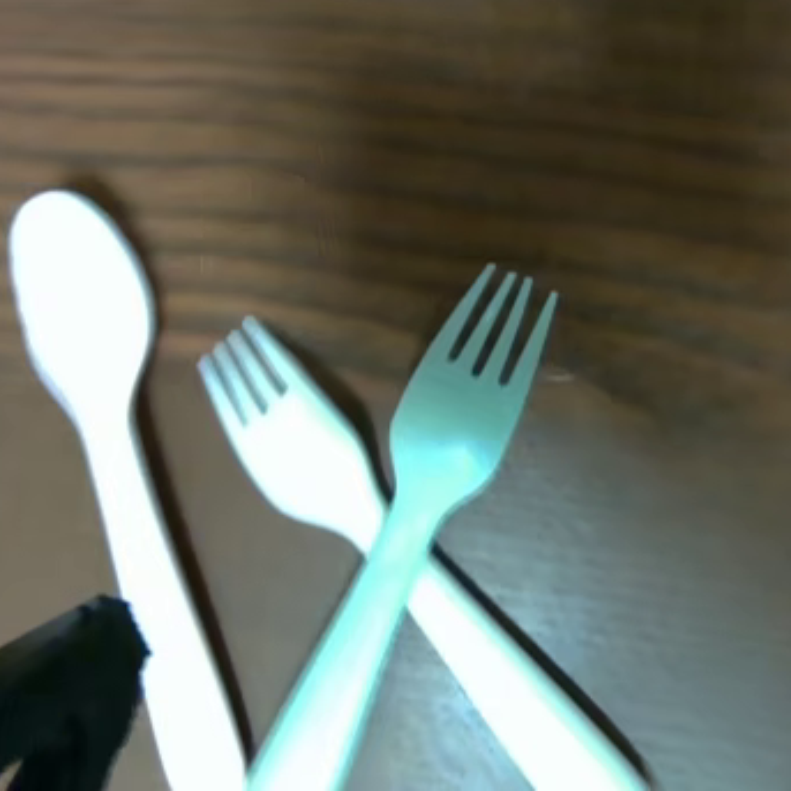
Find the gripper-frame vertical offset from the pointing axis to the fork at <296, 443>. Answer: 2.3 cm down
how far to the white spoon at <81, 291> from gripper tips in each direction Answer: 9.8 cm left, then 0.9 cm up, then 10.9 cm forward
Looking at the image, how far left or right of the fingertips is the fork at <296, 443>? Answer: 4.2 cm left
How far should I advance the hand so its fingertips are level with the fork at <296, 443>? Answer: 8.7 cm
